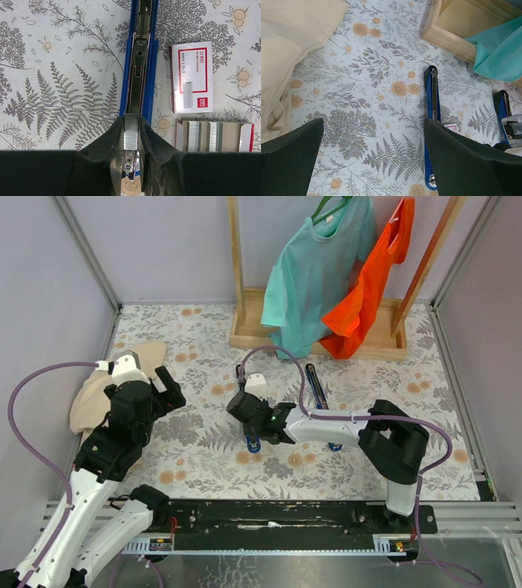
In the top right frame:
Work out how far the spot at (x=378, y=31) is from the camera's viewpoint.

Approximately 46.1 centimetres.

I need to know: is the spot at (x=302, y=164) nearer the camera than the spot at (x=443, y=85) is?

Yes.

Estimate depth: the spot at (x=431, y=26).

Approximately 45.6 centimetres.

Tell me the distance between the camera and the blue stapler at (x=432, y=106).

Approximately 42.2 centimetres.

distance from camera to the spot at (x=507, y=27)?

Approximately 60.5 centimetres.

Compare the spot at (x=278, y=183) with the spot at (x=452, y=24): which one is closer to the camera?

The spot at (x=278, y=183).

